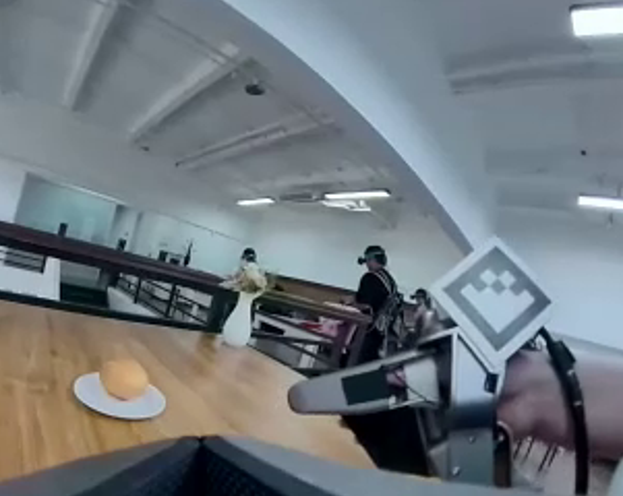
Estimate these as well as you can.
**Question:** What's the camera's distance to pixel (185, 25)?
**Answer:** Approximately 106.6 inches.

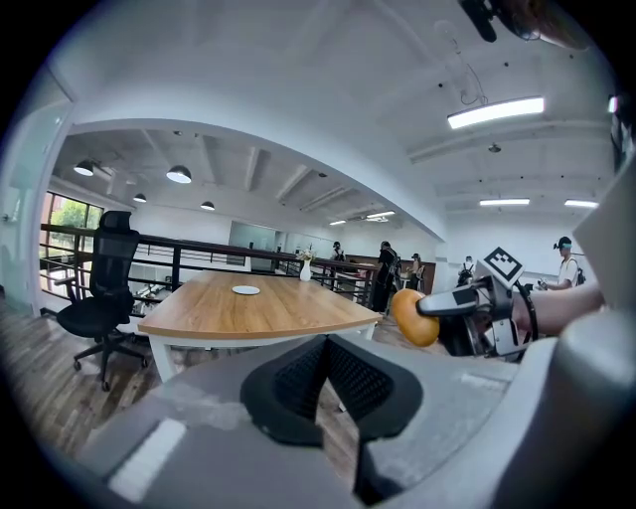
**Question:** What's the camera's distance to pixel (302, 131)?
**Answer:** Approximately 59.9 inches.

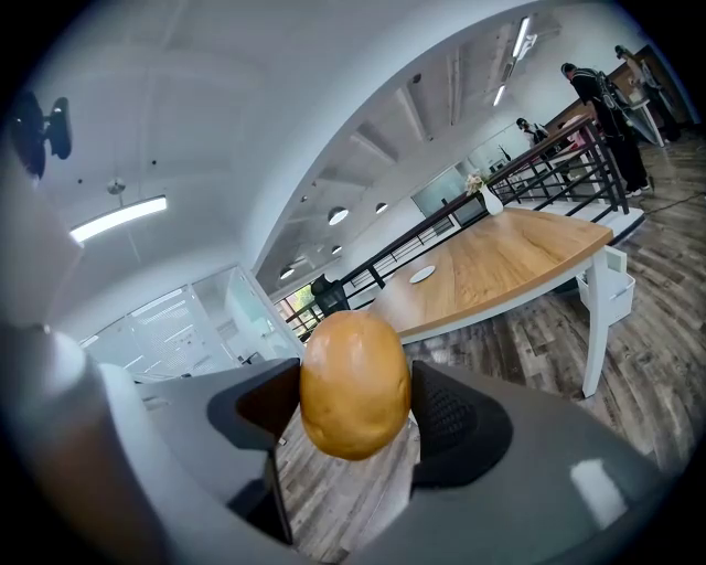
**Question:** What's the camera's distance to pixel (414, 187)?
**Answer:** Approximately 217.2 inches.

